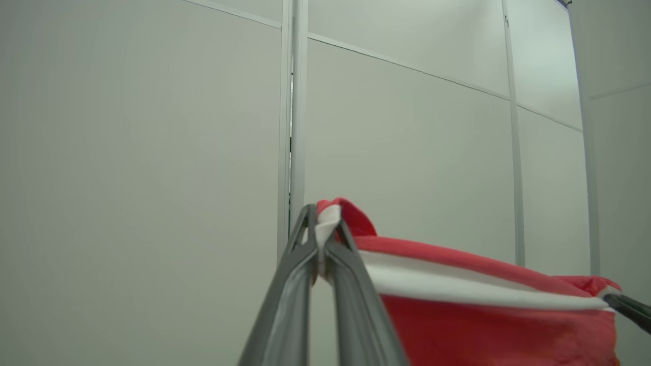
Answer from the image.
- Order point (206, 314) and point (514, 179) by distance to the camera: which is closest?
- Point (206, 314), by the look of it.
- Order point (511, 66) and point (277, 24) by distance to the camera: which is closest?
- Point (277, 24), by the look of it.
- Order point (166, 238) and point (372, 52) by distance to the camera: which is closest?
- Point (166, 238), by the look of it.
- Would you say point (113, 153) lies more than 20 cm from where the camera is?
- Yes
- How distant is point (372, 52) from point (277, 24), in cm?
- ~31.2 cm
